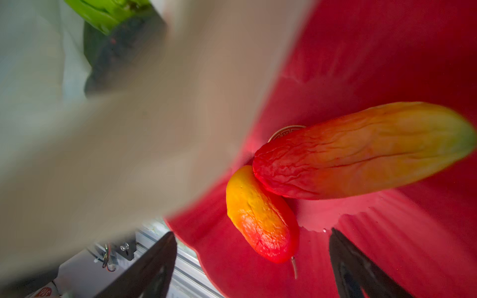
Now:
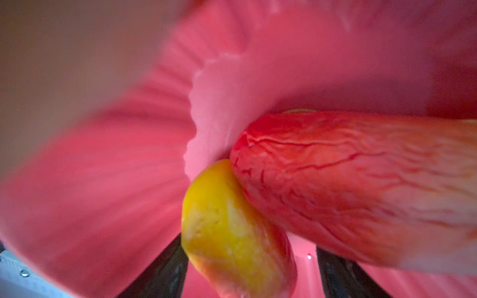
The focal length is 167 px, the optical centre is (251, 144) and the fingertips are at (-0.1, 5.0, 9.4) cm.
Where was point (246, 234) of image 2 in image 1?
[257, 198]
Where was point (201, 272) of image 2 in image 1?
[235, 224]
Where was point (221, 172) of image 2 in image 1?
[245, 171]
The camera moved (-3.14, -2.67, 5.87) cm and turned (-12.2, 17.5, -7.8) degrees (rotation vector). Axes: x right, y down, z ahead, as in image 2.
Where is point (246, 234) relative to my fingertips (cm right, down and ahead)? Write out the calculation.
Match in image 1: (257, 198)
Lens distortion: small
Corrected for the turn = (257, 198) rotated by (12.2, -17.5, 7.8) degrees = (201, 159)
Disparity in y = 159 - 234 = -75 px
Pixels from centre = 159 - 144 = 15 px
Depth = (focal length × move down - pixels from centre × move ahead) / disparity = (167 × (-2.67) - 15 × 5.87) / (-75) = (-445.89 - 88.05) / (-75) = -533.94 / (-75) = 7.1 cm
Right of the camera ≈ -0.2 cm
Down from the camera ≈ 3.6 cm
Offset = (right, down, depth) - fingertips = (-0.2, 3.6, 7.1) - (-0.1, 5.0, 9.4) = (-0.1, -1.4, -2.3) cm
Would the fingertips close on that exact spot? no
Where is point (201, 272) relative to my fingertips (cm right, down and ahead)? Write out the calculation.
Match in image 1: (235, 224)
Lens distortion: small
Corrected for the turn = (235, 224) rotated by (12.2, -17.5, 7.8) degrees = (175, 182)
Disparity in y = 182 - 272 = -90 px
Pixels from centre = 182 - 144 = 38 px
Depth = (focal length × move down - pixels from centre × move ahead) / disparity = (167 × (-2.67) - 38 × 5.87) / (-90) = (-445.89 - 223.06) / (-90) = -668.95 / (-90) = 7.4 cm
Right of the camera ≈ -2.3 cm
Down from the camera ≈ 5.4 cm
Offset = (right, down, depth) - fingertips = (-2.3, 5.4, 7.4) - (-0.1, 5.0, 9.4) = (-2.2, 0.4, -2.0) cm
Would the fingertips close on that exact spot? maybe
